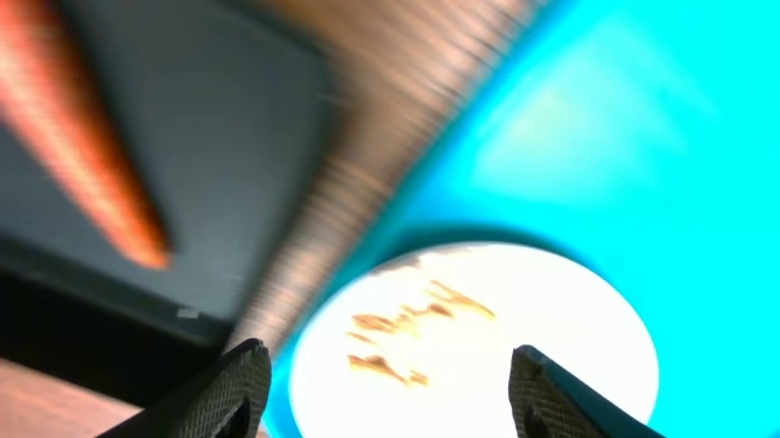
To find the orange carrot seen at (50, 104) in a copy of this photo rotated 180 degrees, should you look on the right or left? right
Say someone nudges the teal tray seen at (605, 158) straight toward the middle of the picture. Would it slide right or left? left
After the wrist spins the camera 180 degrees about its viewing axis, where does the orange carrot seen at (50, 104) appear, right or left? right
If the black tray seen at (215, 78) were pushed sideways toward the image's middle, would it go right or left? right
